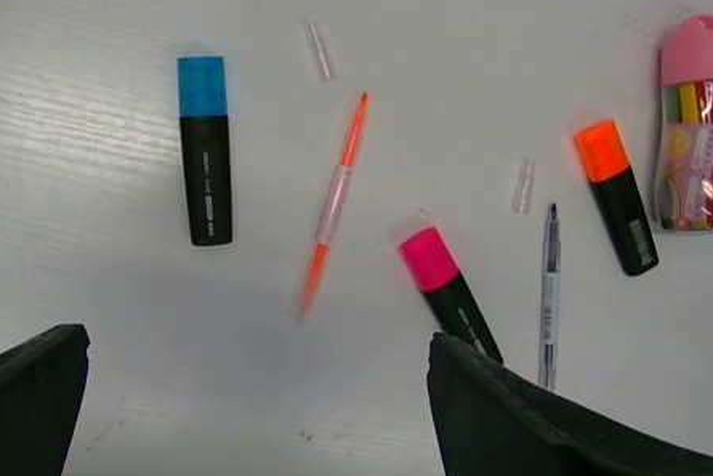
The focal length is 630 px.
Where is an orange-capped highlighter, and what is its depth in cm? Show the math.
Position in the image: (611, 178)
Opposite edges: (593, 125), (644, 272)
Size in pixels = √((644 - 593)² + (272 - 125)²) = 156 px
True size ≈ 10.5 cm
Depth = focal length × true size / size in pixels = 630 × 10.5 / 156 = 42.4 cm
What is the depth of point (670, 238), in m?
0.428
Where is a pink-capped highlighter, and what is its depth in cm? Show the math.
Position in the image: (436, 274)
Opposite edges: (433, 311), (470, 292)
Size in pixels = √((470 - 433)² + (311 - 292)²) = 42 px
True size ≈ 2.6 cm
Depth = focal length × true size / size in pixels = 630 × 2.6 / 42 = 39.0 cm
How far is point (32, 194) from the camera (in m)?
0.352
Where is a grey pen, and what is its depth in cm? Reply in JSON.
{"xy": [551, 242], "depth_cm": 41.3}
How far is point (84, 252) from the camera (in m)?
0.362
